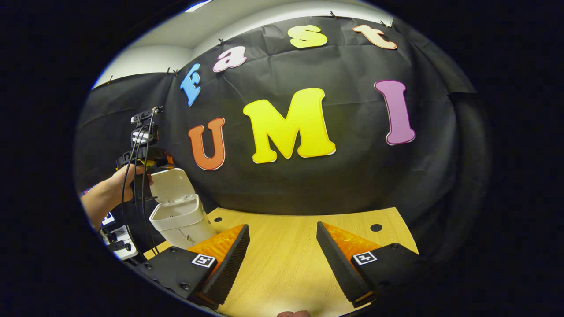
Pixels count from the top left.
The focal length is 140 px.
1. Estimate the distance between the camera and the spot at (229, 207). In cm, please. Format: JSON
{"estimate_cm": 79.9}
2. Need depth of the spot at (260, 187) from the camera. In cm, please. Format: JSON
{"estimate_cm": 66.8}
3. depth of the spot at (209, 138)
In cm, please. Format: JSON
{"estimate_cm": 68.7}
4. What distance separates the spot at (209, 138) from the spot at (229, 207) (cm)? Format: JSON
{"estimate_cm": 49.2}
5. Which one is closer up, the spot at (315, 228) or the spot at (315, 108)? Format: JSON
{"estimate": "spot at (315, 108)"}
